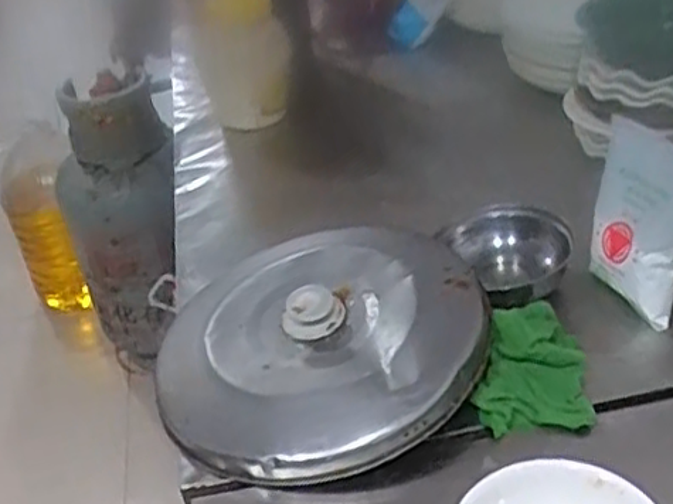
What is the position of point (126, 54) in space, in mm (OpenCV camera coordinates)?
(-695, -656, 2798)

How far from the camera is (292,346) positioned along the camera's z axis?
2.570 ft

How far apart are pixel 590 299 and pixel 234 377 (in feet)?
1.273

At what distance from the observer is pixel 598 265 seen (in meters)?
0.894

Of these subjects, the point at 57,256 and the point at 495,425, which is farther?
the point at 57,256

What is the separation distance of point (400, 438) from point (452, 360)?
83mm

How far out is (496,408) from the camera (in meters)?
0.739

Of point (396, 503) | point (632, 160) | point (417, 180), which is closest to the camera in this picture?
point (396, 503)

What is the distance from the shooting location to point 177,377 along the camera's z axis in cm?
80.0

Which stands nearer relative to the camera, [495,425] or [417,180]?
[495,425]

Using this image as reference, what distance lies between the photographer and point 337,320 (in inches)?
31.69

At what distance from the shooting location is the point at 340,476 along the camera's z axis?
2.269 ft

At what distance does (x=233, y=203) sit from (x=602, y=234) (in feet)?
1.616

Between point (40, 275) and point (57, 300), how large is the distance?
9.8 centimetres

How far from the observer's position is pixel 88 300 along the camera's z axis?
261.4 centimetres

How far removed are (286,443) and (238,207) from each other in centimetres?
47.4

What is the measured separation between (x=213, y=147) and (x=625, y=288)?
711 millimetres

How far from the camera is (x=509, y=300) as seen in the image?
0.842m

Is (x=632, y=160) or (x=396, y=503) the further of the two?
(x=632, y=160)

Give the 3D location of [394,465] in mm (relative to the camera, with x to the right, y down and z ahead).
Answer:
(49, 178, 697)

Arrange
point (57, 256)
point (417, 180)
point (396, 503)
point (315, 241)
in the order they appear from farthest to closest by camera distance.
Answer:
point (57, 256), point (417, 180), point (315, 241), point (396, 503)

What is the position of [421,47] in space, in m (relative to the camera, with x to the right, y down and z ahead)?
(0.169, -0.406, 1.653)

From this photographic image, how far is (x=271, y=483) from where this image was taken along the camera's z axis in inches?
27.42
